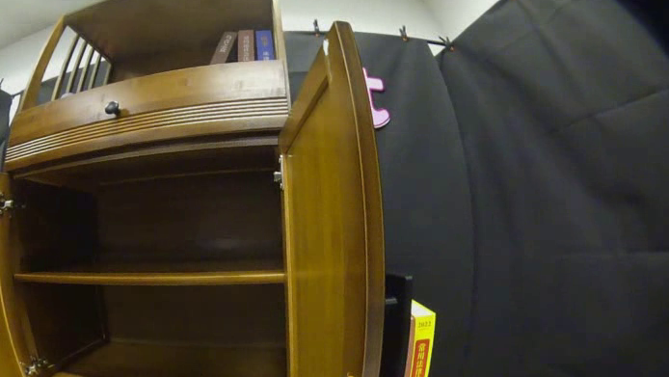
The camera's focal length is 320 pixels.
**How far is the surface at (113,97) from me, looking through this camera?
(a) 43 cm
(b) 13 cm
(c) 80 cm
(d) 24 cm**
a

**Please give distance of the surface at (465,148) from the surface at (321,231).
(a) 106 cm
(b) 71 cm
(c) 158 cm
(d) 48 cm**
a

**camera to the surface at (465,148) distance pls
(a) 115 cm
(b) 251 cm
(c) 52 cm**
a

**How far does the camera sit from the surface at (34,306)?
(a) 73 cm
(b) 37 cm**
b

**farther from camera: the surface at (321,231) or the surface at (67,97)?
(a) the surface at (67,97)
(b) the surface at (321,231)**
a

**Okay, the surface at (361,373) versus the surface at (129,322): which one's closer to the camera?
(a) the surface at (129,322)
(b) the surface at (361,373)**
b

